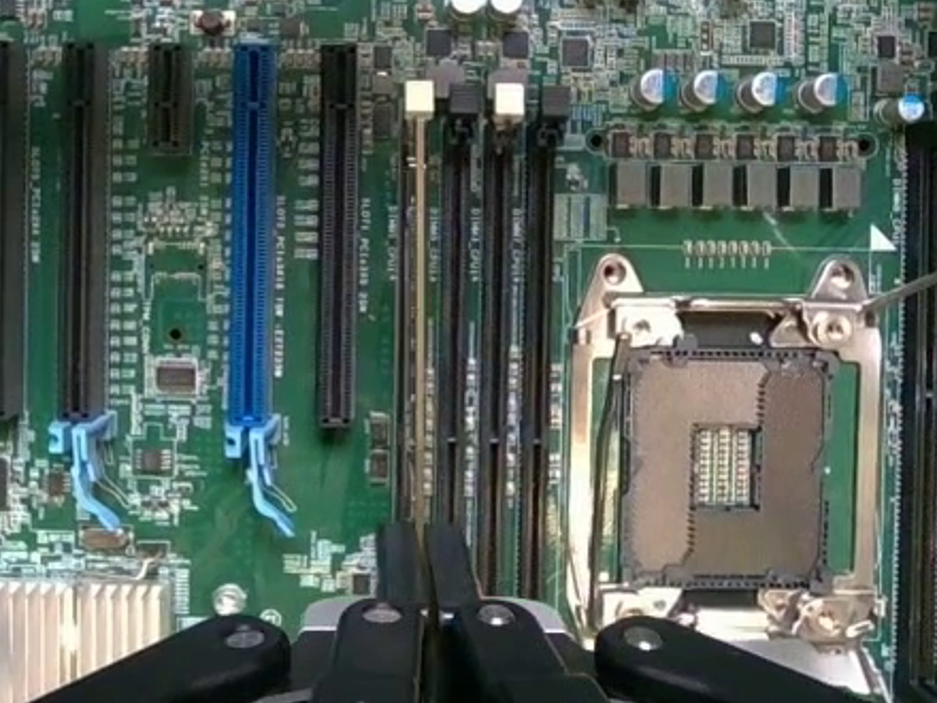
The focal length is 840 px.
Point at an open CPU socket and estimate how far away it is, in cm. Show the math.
Position in the image: (722, 461)
Edge pixels: (569, 449), (878, 452)
Span in the image = √((878 − 569)² + (452 − 449)²) = 309 px
True span ≈ 7.7 cm
Depth = focal length × true span ÷ span in the image = 840 × 7.7 ÷ 309 = 20.9 cm
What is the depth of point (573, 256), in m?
0.207
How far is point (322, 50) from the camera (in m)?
0.200
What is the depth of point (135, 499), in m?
0.208
